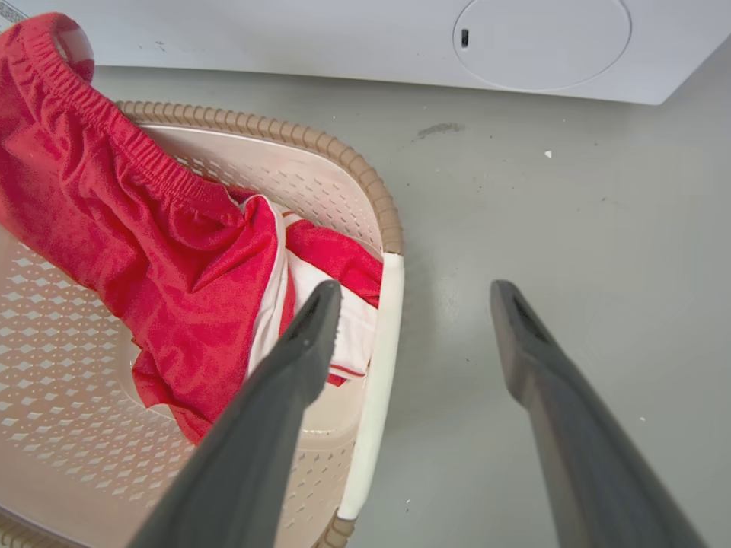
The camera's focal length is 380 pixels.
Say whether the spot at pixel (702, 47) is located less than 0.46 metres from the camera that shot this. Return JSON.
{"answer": true}
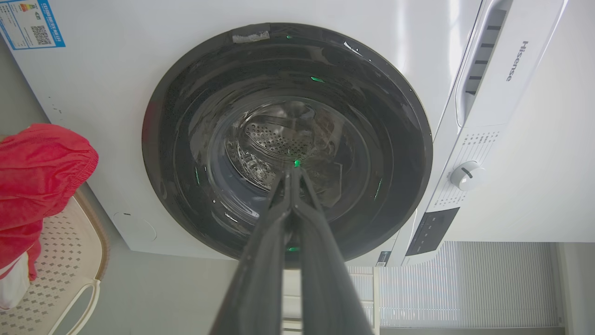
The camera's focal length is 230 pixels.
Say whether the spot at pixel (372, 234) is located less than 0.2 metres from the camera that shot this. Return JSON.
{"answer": false}
